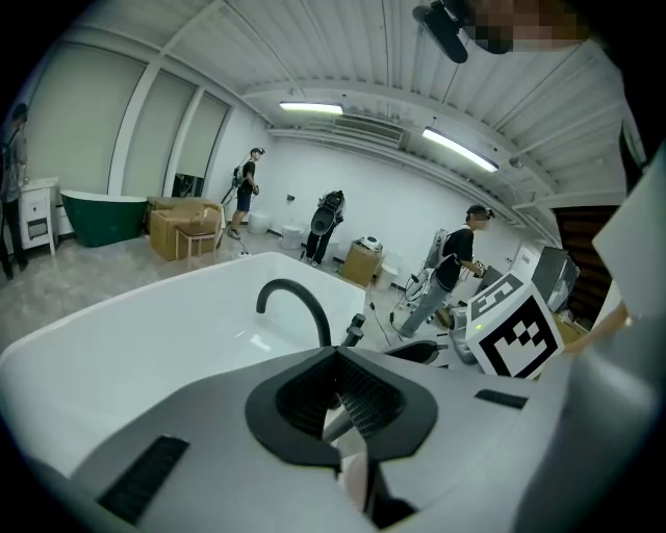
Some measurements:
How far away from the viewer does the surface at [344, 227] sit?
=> 3.48 m
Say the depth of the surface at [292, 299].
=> 1.05 m
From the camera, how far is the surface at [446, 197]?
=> 2.72 m
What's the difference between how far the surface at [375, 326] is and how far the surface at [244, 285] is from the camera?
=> 1.03 m
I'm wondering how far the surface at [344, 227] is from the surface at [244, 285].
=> 2.91 m
